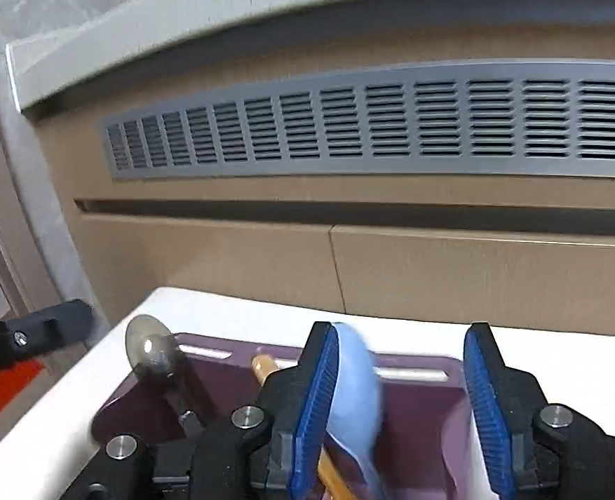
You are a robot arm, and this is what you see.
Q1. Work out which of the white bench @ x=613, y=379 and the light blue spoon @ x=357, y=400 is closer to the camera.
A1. the light blue spoon

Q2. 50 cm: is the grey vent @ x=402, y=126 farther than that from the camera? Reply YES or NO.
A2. NO

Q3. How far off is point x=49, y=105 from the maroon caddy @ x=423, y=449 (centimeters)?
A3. 64 cm

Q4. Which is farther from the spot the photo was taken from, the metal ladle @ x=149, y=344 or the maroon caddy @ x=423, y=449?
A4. the metal ladle

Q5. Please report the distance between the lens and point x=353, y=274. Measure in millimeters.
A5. 386 mm

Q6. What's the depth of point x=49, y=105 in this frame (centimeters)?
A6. 53 cm

